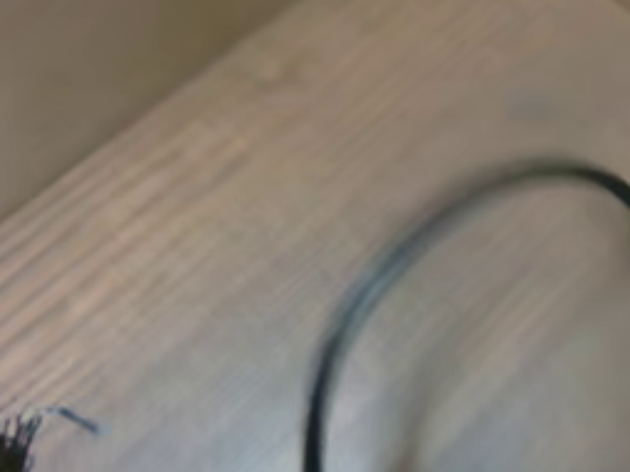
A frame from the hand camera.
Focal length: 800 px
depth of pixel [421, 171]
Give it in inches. 11.1 in.
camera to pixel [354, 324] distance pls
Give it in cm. 26.7 cm.
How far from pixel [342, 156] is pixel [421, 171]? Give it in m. 0.030 m.
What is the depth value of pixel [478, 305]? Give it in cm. 25.9 cm.
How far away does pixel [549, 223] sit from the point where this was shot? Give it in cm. 26.4 cm.
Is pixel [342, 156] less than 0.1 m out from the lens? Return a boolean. False
